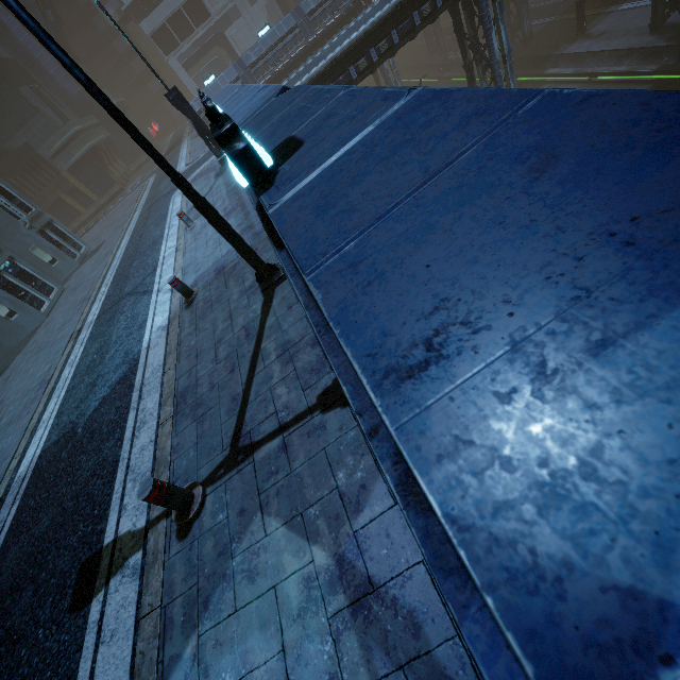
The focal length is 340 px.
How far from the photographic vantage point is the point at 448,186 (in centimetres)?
128

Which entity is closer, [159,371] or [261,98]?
[261,98]

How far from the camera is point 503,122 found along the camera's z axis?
4.37 feet

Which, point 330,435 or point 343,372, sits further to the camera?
point 330,435

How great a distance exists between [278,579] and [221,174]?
14869mm

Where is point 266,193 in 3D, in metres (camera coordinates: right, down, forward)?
(-0.53, -1.04, 2.42)

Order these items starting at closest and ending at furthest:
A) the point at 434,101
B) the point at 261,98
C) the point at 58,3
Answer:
the point at 434,101
the point at 261,98
the point at 58,3

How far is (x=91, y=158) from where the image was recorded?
35.5 m

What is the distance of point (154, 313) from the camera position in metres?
8.37

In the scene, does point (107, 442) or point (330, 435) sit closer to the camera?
point (330, 435)

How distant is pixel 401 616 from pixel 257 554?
56.0 inches

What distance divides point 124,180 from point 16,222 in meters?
25.0

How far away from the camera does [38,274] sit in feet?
56.4

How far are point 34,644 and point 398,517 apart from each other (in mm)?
4692

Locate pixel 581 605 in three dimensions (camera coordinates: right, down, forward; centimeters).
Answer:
(35, 38, 49)

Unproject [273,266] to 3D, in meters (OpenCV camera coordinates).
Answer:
(-1.16, -1.28, 5.91)

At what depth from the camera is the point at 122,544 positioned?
411cm

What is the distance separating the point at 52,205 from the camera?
116ft

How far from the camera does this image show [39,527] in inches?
211

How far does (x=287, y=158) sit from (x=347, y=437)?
2497 millimetres

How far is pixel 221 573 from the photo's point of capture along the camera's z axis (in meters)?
3.17

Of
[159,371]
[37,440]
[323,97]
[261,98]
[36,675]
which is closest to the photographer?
[323,97]

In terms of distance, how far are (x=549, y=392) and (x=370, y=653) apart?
8.25ft
